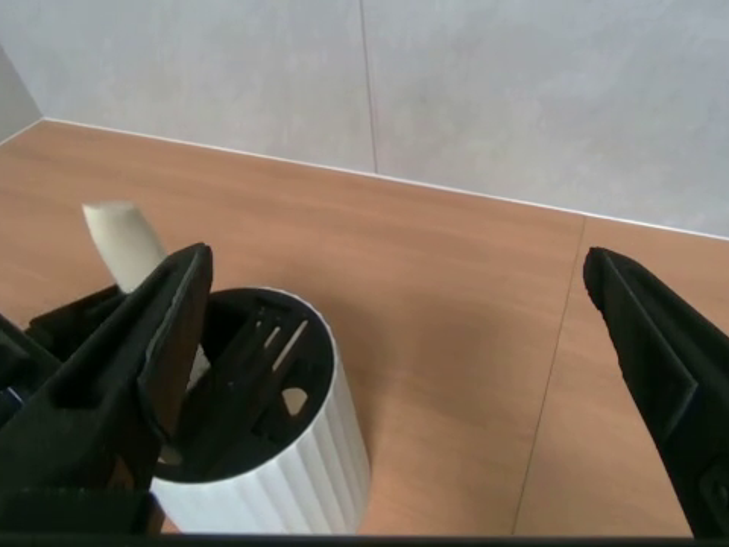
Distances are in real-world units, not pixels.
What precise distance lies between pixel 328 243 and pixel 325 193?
0.122m

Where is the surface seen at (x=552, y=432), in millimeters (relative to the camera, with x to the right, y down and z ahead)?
(180, 152, 476)

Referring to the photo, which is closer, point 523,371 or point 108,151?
point 523,371

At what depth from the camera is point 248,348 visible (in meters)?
0.336

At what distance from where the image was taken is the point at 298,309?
1.179 feet

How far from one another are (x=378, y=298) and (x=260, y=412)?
1.079ft

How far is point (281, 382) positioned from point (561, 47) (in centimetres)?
46.7

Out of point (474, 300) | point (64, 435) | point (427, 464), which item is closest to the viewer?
point (64, 435)

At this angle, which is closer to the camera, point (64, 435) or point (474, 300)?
point (64, 435)

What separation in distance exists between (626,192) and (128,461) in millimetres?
667

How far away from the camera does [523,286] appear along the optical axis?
0.609m

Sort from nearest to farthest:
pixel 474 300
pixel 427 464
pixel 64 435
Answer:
pixel 64 435
pixel 427 464
pixel 474 300

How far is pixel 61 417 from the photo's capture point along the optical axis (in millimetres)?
75

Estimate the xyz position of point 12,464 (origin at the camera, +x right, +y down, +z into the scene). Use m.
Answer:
(-0.048, 0.026, 0.068)

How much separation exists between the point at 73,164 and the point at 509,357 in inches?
34.55

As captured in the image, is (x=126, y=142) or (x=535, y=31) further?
(x=126, y=142)

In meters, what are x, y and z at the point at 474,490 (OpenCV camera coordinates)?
(0.098, 0.194, 0.445)

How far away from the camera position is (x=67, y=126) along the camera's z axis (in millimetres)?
1040

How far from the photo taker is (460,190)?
0.726 meters

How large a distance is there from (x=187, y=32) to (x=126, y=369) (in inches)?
30.88

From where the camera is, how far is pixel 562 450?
1.514ft

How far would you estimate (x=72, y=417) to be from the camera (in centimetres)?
7.6

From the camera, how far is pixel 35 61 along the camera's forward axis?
3.090 feet
